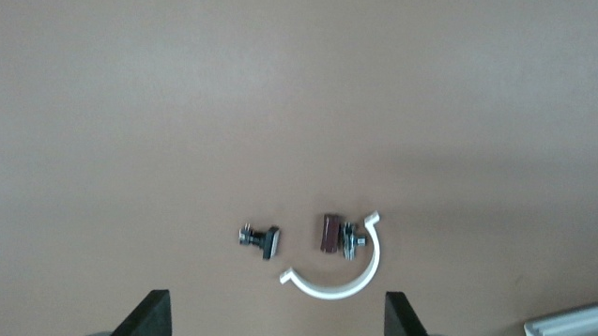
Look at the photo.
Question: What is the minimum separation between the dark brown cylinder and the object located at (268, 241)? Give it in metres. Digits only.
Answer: 0.069

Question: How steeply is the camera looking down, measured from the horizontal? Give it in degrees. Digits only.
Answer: 80

